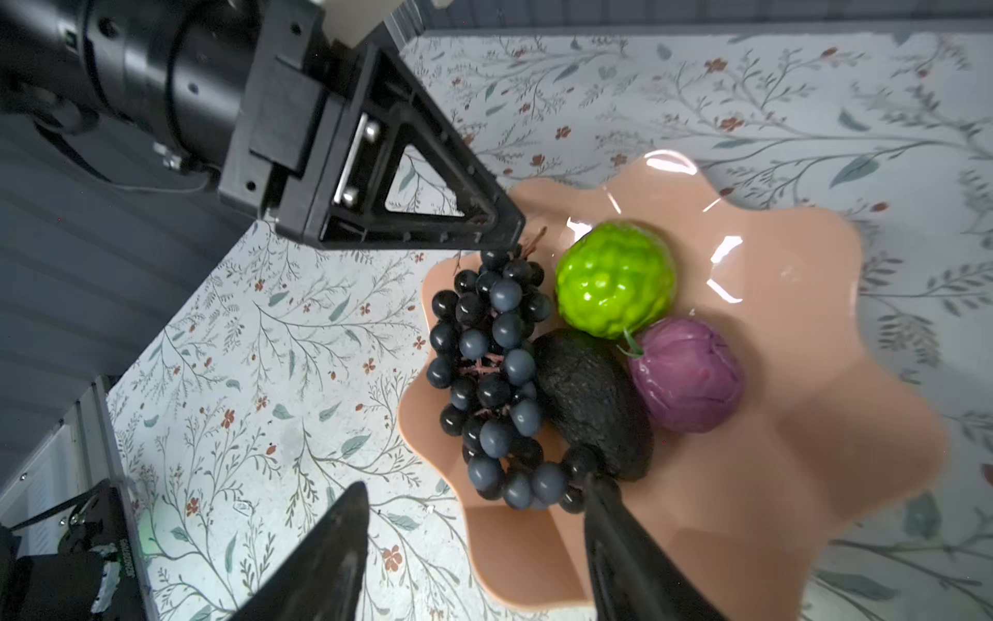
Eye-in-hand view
<question>If your eyes travel up the frame, which of the bumpy lime-green fruit located at [615, 275] or the purple fruit located at [688, 376] is the final one they meet?</question>
<answer>the bumpy lime-green fruit</answer>
<question>Sweeping left in the camera image, does the gripper travel away from or toward the black avocado?</question>
<answer>away from</answer>
<question>To bring the black avocado within the gripper's grasp, should the gripper travel toward the camera image's left side?</question>
<answer>no</answer>
<question>A person stands in front of the camera, facing it. Which of their hands, left or right, is nearer to the purple fruit located at [688, 376]?</question>
<answer>left</answer>
<question>Suppose the left side of the image were blacked out. Would the part of the peach fruit bowl located at [829, 445] be hidden?</question>
<answer>no</answer>
